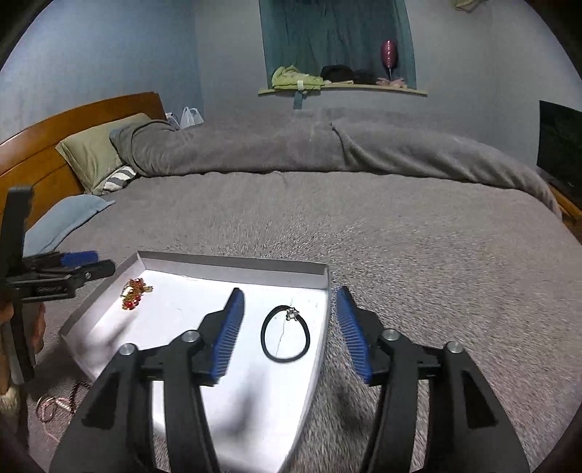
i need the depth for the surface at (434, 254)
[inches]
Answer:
Looks like 9.9 in.
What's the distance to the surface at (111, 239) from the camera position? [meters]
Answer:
It's 0.411 m away.
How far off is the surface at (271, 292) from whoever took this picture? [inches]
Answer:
Its depth is about 9.4 in.
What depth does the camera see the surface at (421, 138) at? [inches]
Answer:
Looks like 19.6 in.
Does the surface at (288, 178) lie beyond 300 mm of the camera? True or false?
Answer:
true
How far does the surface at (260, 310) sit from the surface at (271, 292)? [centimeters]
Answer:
It comes to 2.6 cm.
